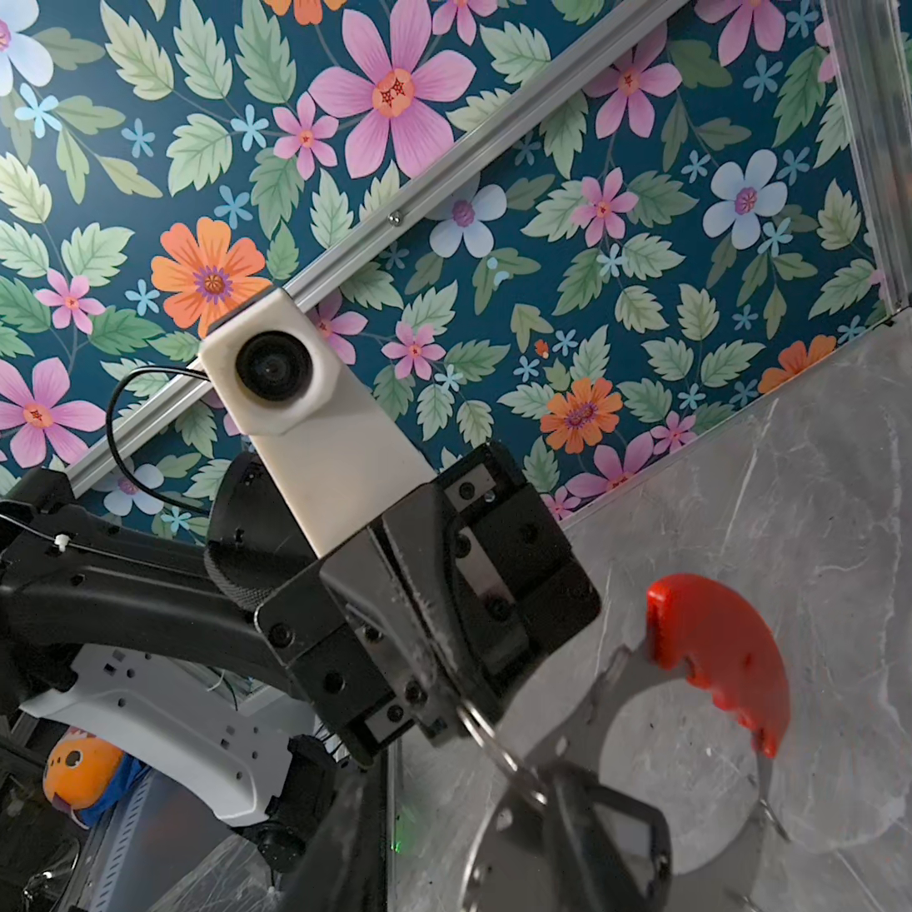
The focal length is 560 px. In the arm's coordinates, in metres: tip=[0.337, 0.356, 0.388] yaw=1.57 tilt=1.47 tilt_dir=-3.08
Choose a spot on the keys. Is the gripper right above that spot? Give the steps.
Keys: at (494, 746)
Spot straight below the gripper: (501, 849)
Gap right in the image ≈ 0.002 m
Gap up in the image ≈ 0.016 m
Image right, in the arm's axes = (cos(yaw), sin(yaw)) = (cos(1.57), sin(1.57)) = (0.001, 1.000)
Image up, in the arm's axes = (-sin(yaw), cos(yaw)) = (-1.000, 0.001)
Move = gap right * image right + gap up * image up = 0.002 * (0.001, 1.000) + 0.016 * (-1.000, 0.001) = (-0.016, 0.002) m
Target = tip + move = (0.337, 0.356) + (-0.016, 0.002) = (0.321, 0.358) m
Distance to move = sqrt((-0.016)^2 + 0.002^2) = 0.016 m
Lined up (within 0.02 m)? 0.016 < 0.02, so yes
